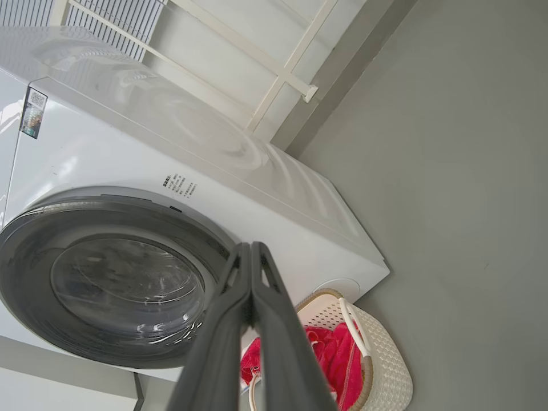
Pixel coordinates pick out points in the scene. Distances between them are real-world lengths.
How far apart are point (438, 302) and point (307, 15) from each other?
107.9 centimetres

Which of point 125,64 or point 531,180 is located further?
point 125,64

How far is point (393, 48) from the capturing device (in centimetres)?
97.9

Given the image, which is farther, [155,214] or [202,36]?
[202,36]

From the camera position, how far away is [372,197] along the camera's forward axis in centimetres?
75.1

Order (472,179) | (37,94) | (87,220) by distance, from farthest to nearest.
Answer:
(472,179) → (87,220) → (37,94)

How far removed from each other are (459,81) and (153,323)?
0.89 meters

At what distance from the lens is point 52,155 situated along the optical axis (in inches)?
14.29

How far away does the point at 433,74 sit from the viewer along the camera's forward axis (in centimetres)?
75.9

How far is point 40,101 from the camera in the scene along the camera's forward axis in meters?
0.33

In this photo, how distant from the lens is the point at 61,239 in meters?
0.41

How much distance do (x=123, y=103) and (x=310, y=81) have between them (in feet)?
3.19

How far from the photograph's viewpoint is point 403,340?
52.3 cm

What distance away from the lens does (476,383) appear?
41.1 cm

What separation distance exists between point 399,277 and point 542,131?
33.5cm

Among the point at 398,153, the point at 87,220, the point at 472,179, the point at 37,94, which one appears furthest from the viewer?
the point at 398,153

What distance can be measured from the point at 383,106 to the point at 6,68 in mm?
894

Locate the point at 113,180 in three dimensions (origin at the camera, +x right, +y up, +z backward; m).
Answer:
(-0.243, 0.039, -0.395)

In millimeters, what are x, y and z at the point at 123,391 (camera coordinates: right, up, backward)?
(-899, -1117, -1553)

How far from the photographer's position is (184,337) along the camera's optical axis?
59.6 cm

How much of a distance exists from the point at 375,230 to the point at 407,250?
0.341ft

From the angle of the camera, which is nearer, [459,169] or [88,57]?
[88,57]

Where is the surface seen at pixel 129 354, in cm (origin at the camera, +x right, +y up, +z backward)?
(-32.4, -33.6, -58.8)
